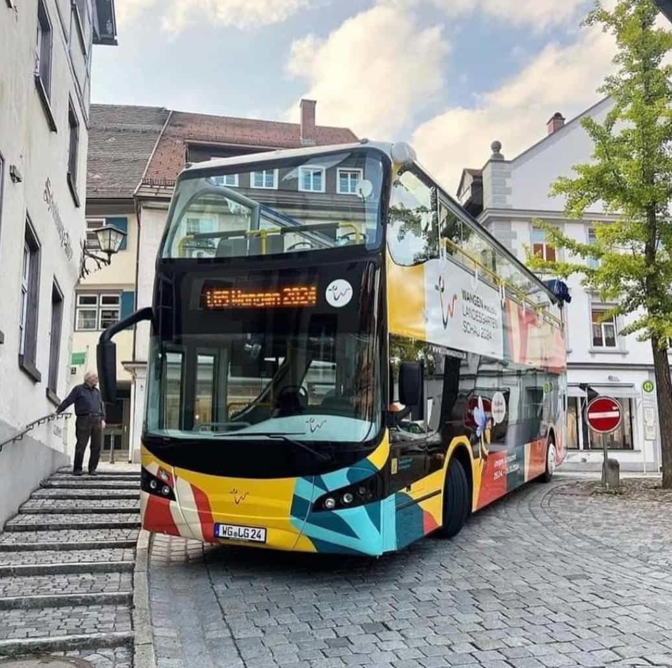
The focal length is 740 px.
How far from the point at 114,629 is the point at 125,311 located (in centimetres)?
2267

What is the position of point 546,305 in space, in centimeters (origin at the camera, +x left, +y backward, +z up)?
(-420, -1469, 57)

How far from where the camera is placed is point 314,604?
588 cm

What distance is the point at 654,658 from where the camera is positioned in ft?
15.1

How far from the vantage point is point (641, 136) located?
13826mm

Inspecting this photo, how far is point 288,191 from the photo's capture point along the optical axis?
7076 millimetres

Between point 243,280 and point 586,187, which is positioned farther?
point 586,187

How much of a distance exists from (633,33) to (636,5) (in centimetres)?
57

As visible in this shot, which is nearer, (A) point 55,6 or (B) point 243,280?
(B) point 243,280

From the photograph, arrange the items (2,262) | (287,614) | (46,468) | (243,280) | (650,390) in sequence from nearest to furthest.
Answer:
1. (287,614)
2. (243,280)
3. (2,262)
4. (46,468)
5. (650,390)

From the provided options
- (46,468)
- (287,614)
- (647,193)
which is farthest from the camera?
(647,193)

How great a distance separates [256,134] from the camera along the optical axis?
32524 mm

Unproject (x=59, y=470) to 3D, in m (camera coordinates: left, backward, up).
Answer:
(4.70, -12.52, -2.32)

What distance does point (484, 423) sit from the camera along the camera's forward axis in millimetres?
9536

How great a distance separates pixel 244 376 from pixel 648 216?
10.9 meters

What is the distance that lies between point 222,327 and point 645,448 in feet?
85.6

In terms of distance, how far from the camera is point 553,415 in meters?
14.9

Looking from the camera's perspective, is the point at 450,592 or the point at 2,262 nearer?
the point at 450,592

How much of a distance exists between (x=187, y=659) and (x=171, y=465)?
7.53 feet

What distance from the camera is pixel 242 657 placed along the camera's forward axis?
4.67 m

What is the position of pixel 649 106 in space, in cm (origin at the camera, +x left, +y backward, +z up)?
(-583, -1369, 423)

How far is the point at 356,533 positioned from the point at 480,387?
12.3 feet

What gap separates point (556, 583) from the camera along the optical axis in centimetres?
655
